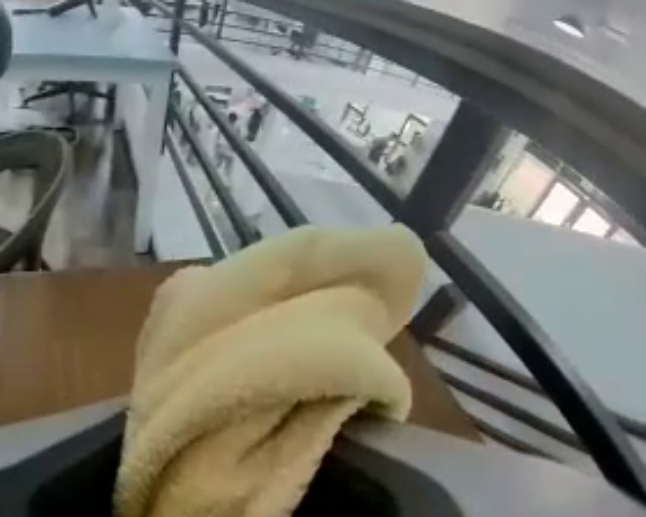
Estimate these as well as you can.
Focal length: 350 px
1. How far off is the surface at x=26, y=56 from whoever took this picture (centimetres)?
It's roughly 57 centimetres from the lens.
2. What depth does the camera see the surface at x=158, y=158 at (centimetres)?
Depth: 101 centimetres.
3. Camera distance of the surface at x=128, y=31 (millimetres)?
Its depth is about 946 millimetres.
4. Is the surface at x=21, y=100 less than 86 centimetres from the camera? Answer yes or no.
no
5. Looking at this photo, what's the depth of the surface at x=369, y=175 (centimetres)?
The depth is 54 centimetres.
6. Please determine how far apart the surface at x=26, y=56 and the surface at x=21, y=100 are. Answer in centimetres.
Around 173 centimetres, point to point.
